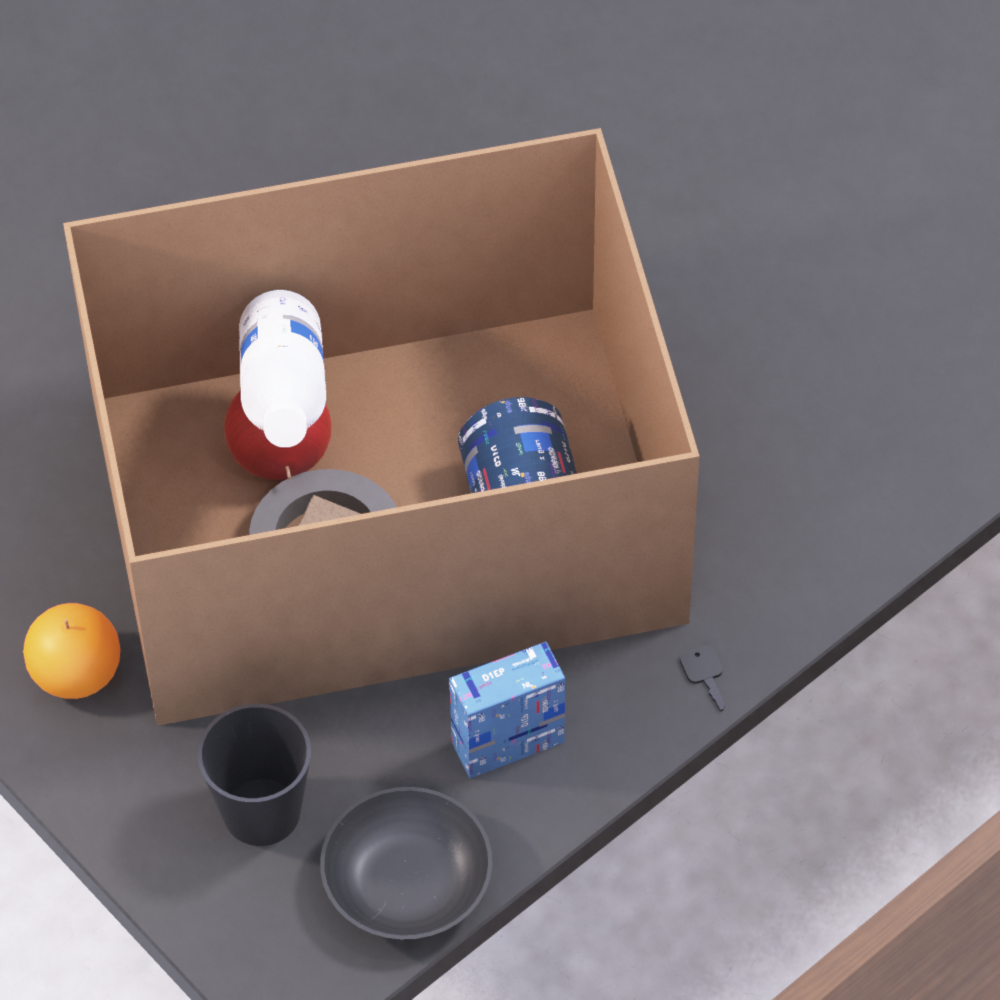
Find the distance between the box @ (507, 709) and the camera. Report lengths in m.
2.69 m.
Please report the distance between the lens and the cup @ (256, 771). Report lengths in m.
2.73 m.
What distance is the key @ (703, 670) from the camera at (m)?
2.79 m.
